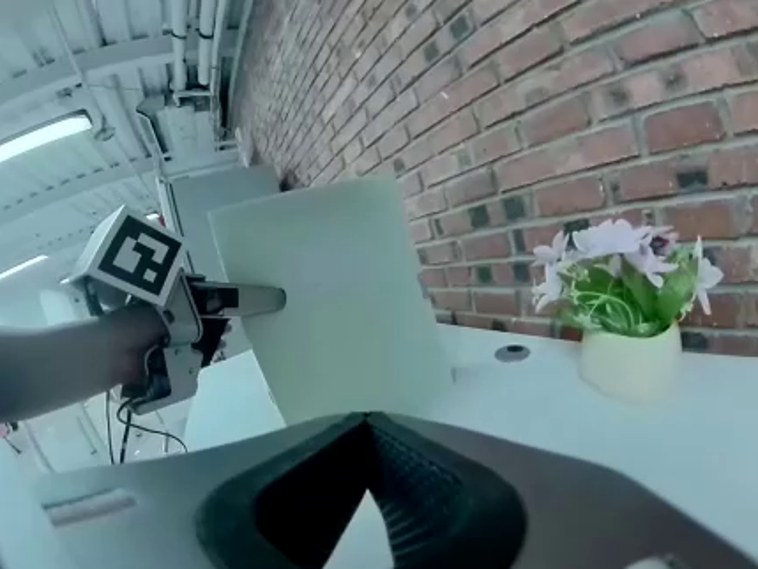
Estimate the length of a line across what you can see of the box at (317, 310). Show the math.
Real span ≈ 22.7 cm
Endpoints: (246, 331), (420, 282)
Span in pixels = √((420 − 246)² + (331 − 282)²) = 181 px
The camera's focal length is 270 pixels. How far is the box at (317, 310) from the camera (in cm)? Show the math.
Distance from the camera = focal length × real span ÷ span in pixels = 270 × 22.7 ÷ 181 = 33.9 cm
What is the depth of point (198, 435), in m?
0.409
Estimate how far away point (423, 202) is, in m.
0.609
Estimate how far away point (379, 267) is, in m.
0.338
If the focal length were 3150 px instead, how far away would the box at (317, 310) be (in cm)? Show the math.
Distance from the camera = focal length × real span ÷ span in pixels = 3150 × 22.7 ÷ 181 = 395.1 cm
